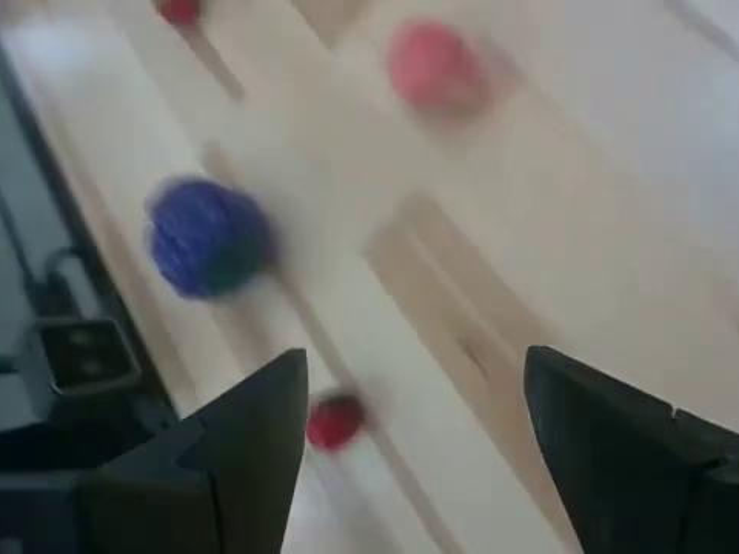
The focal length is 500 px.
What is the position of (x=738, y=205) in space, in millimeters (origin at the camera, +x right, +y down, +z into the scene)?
(105, -20, 141)

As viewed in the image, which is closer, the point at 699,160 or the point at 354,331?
the point at 699,160

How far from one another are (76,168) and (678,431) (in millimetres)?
355

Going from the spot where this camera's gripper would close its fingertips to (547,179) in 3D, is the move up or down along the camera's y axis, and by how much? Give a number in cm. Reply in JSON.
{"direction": "up", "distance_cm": 5.2}

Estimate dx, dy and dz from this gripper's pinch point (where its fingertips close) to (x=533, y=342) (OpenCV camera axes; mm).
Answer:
(46, 3, 62)

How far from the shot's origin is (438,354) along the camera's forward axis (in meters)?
0.189

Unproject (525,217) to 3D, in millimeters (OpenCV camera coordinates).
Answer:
(54, -20, 173)

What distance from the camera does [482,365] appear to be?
0.180 meters

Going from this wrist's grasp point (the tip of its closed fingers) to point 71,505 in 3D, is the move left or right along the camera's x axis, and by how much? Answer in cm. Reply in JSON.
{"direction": "left", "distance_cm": 3.2}

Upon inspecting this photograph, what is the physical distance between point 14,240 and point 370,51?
317 mm

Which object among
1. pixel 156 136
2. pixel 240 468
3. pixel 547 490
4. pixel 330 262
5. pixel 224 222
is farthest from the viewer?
pixel 156 136

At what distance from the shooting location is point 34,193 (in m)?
0.346

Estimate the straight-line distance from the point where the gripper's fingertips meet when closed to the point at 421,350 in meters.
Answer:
0.085

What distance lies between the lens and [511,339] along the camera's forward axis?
0.175m

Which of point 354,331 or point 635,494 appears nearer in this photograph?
point 635,494

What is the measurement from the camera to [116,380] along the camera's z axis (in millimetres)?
252

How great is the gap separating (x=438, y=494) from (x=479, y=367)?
0.053 metres

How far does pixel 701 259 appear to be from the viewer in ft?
0.478

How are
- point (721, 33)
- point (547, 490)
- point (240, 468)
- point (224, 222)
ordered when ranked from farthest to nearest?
1. point (224, 222)
2. point (547, 490)
3. point (721, 33)
4. point (240, 468)

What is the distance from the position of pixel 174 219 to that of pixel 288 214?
0.050 meters

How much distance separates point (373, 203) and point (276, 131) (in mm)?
64

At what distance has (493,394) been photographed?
0.584ft

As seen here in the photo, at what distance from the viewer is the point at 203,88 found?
0.843 feet

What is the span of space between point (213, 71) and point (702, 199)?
8.79 inches

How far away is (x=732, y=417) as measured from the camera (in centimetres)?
14.1

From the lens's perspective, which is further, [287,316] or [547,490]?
[287,316]

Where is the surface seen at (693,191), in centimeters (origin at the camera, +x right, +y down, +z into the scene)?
(9.6, -2.5, 14.7)
